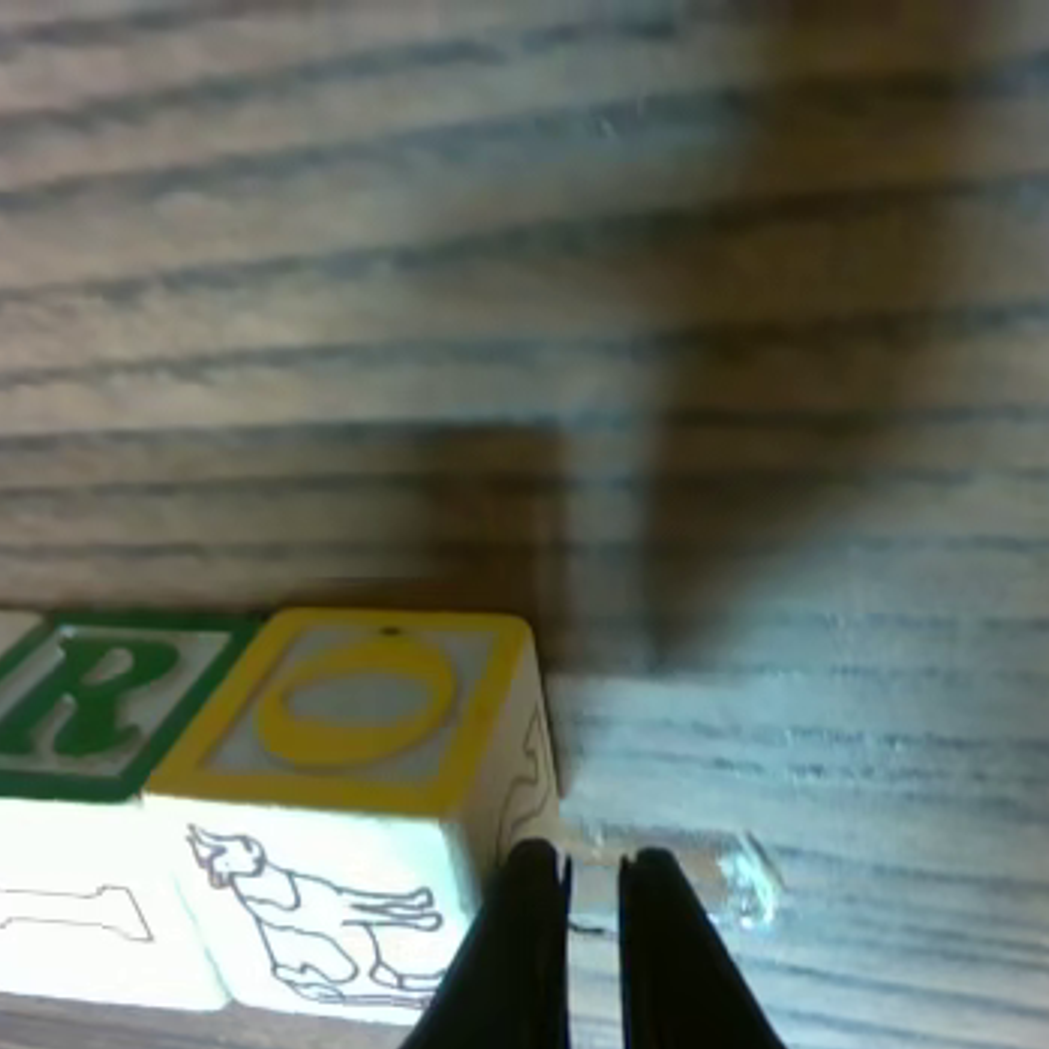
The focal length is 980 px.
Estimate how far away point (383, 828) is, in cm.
8.4
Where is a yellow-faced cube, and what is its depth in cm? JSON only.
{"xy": [353, 782], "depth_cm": 8.7}
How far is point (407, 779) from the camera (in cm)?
8.7
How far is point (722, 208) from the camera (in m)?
0.082
